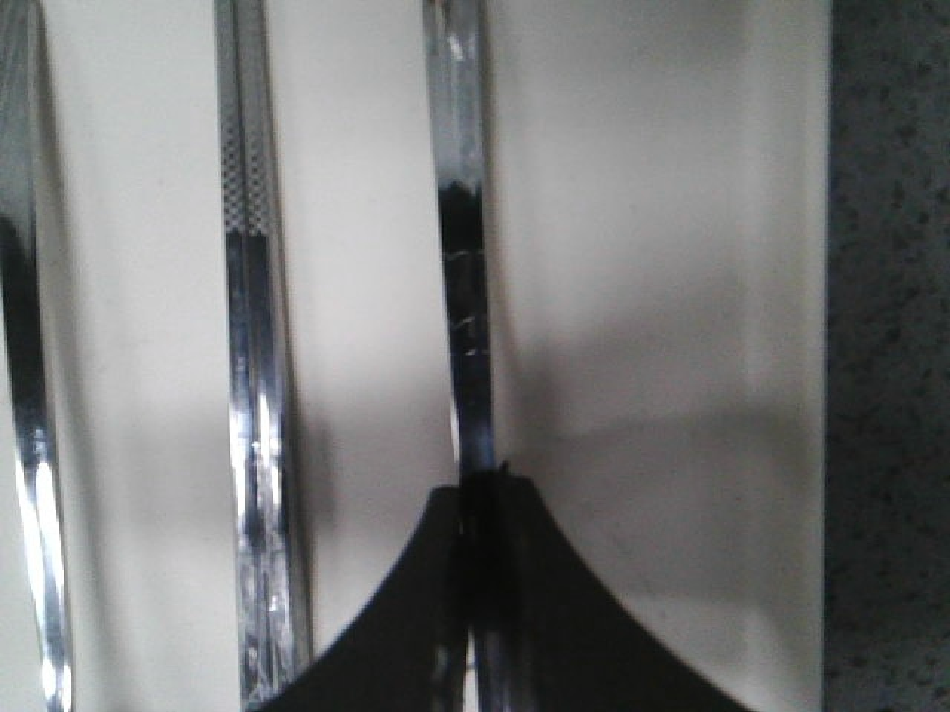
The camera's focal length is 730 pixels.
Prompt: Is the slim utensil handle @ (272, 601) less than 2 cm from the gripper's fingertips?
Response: Nope

